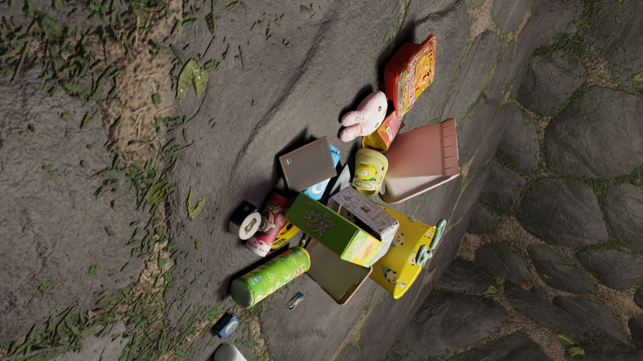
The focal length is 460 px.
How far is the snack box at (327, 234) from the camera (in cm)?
100.1
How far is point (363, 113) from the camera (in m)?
1.110
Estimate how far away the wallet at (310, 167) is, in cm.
97.9
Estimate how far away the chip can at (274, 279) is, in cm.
108.0
